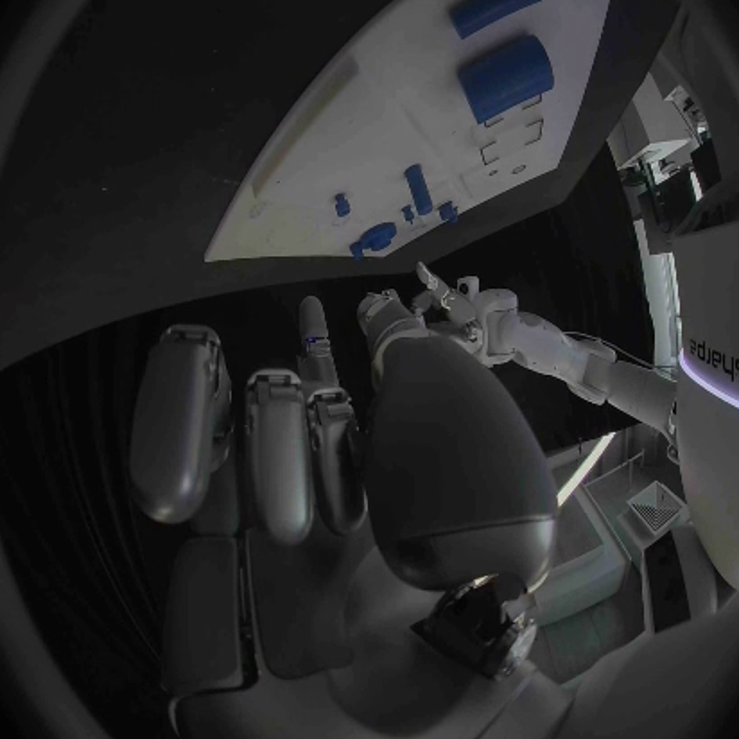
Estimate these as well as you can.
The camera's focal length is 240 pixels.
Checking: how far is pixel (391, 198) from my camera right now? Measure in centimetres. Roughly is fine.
25 centimetres
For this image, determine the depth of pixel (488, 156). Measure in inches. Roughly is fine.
7 inches
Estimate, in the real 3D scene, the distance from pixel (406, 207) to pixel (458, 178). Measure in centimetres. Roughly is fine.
8 centimetres
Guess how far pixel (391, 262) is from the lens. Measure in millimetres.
583 millimetres
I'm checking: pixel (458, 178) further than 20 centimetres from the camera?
yes
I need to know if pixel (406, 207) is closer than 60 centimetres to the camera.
yes
